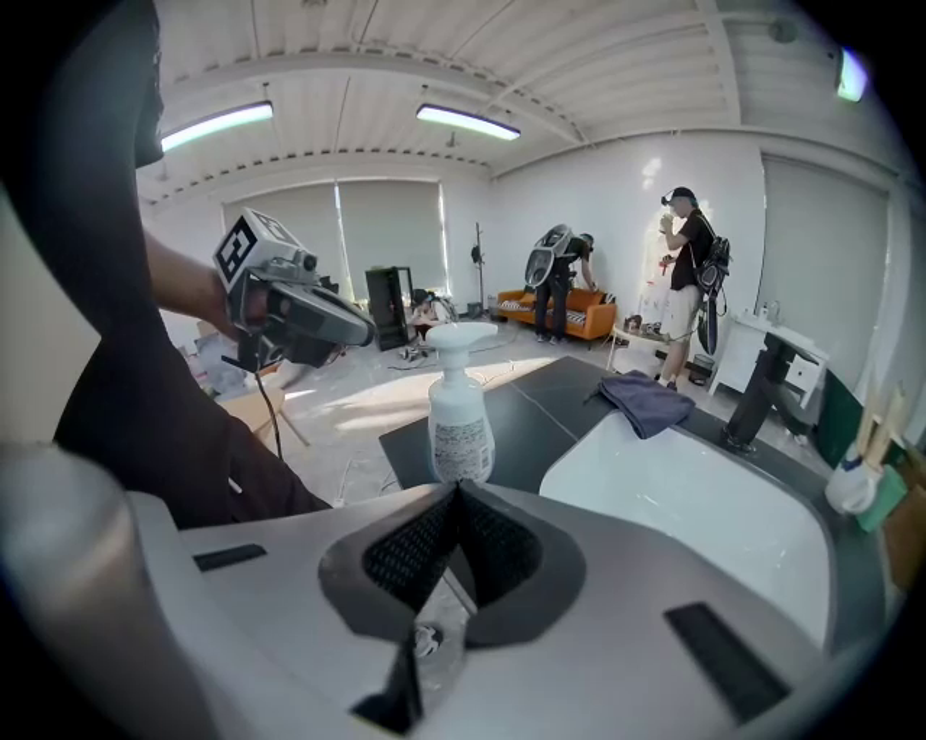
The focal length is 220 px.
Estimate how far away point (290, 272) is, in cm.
18.6
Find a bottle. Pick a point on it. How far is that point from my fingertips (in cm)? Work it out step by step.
Where the fingertips would meet: pixel (449, 473), depth ~ 10.7 cm
Bottle: pixel (460, 405), depth ~ 16.8 cm
Forward = object depth - fingertip depth = 16.8 - 10.7 = 6.1 cm
Right of the fingertips ~ 0.5 cm
Down from the fingertips ~ -2.6 cm
Total distance = sqrt(forward**2 + right**2 + down**2) = sqrt(6.1**2 + 0.5**2 + (-2.6)**2) = 6.6 cm
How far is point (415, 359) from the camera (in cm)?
251.4
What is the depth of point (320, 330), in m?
0.18
